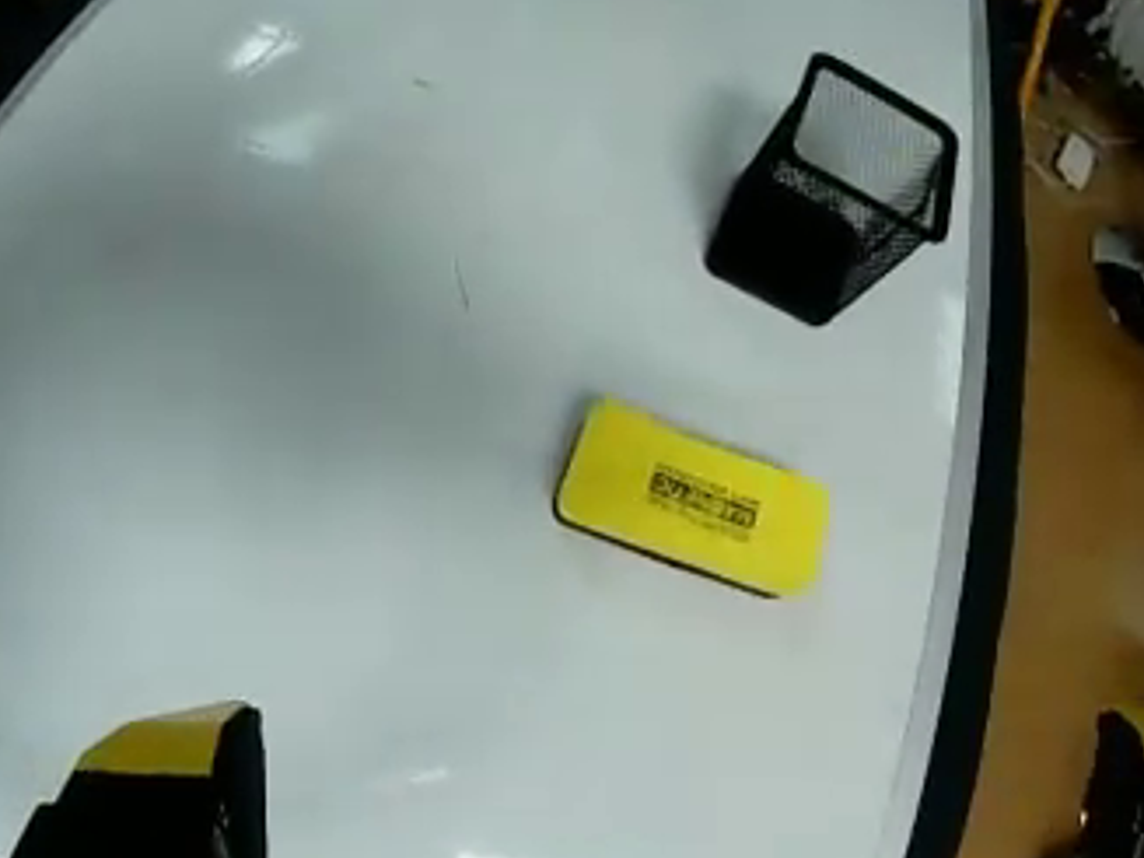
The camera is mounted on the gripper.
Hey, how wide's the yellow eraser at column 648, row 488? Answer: 5.0cm
